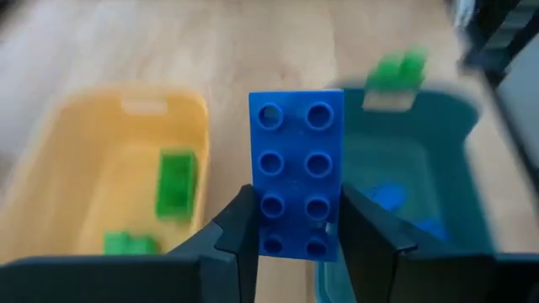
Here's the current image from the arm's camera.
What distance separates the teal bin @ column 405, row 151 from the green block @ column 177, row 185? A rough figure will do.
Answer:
24 centimetres.
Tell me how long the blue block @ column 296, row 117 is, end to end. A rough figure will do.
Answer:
6 centimetres.
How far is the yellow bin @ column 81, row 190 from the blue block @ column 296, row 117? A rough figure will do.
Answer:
26 centimetres.
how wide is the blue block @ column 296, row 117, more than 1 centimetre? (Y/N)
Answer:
Y.
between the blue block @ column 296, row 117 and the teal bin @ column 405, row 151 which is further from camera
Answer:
The teal bin.
